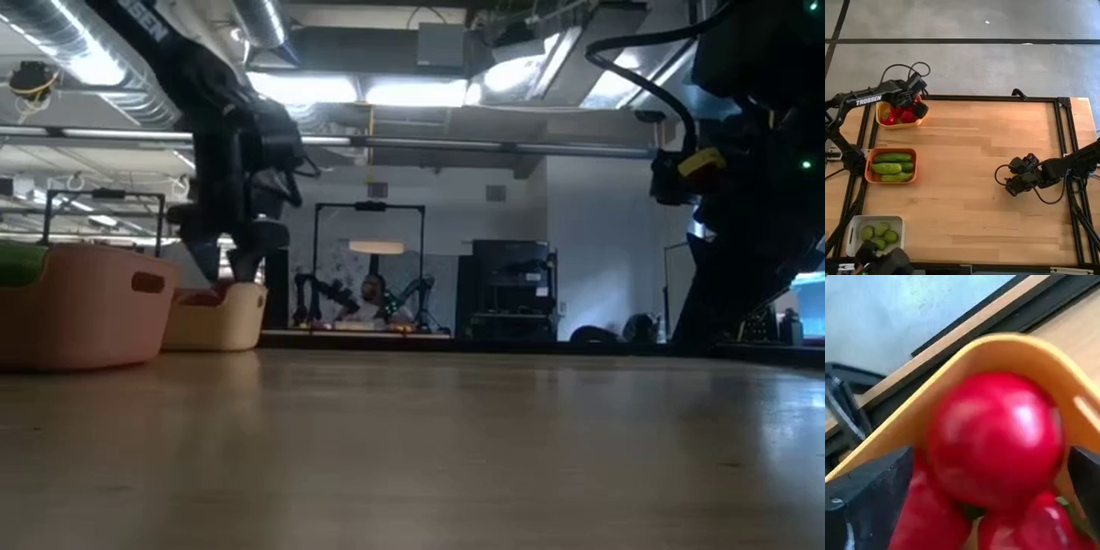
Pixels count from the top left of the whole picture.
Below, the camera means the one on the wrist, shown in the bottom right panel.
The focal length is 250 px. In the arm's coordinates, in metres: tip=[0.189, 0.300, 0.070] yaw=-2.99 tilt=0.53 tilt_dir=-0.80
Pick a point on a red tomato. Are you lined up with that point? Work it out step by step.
Red tomato: pixel (995, 440)
Going straight down, the gripper lands at: (987, 458)
Offset right in the image ≈ 0.004 m
Offset up in the image ≈ 0.007 m
Image right, in the arm's axes = (cos(yaw), sin(yaw)) = (cos(-2.99), sin(-2.99)) = (-0.989, -0.151)
Image up, in the arm's axes = (-sin(yaw), cos(yaw)) = (0.151, -0.989)
Move = offset right × image right + offset up × image up = 0.004 × (-0.989, -0.151) + 0.007 × (0.151, -0.989) = (-0.003, -0.008) m
New position = tip + move = (0.189, 0.300) + (-0.003, -0.008) = (0.186, 0.292) m
Length of the move = √((-0.003)² + (-0.008)²) = 0.009 m
Lined up (within 0.02 m)? 0.009 < 0.02, so yes
